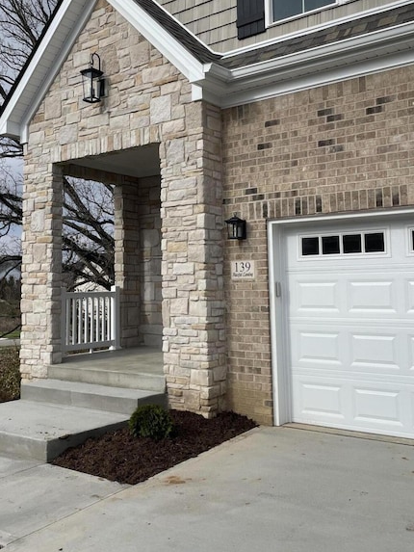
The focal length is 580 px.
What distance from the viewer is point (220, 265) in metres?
6.67

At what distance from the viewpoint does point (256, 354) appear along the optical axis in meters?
6.52

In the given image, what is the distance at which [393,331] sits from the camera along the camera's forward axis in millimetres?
5904

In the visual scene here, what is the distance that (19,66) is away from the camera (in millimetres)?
15572

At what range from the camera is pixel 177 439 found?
578 cm

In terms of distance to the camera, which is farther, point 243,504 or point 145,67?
point 145,67

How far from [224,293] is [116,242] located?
3.57 meters

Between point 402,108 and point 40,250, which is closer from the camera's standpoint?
point 402,108

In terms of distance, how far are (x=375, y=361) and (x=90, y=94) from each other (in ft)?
15.5

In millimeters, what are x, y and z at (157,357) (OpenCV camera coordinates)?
(-709, 1152, 8366)

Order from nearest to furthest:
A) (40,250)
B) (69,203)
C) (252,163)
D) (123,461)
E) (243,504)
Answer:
(243,504) → (123,461) → (252,163) → (40,250) → (69,203)

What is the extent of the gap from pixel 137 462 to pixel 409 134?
12.8ft

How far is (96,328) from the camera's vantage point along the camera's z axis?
888cm

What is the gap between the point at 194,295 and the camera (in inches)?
258

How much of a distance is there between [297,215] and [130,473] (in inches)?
120

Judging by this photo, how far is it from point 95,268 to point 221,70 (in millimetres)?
10250

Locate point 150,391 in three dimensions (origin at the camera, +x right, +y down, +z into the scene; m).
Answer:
(-0.64, 1.30, 6.69)

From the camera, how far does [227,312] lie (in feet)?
21.9

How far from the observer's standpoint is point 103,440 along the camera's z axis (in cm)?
571

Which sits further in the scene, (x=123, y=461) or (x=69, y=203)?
(x=69, y=203)

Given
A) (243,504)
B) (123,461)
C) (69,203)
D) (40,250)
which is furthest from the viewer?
(69,203)

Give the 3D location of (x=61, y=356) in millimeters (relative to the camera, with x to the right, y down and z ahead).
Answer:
(-1994, 1100, 7965)

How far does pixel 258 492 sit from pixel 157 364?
3.36m
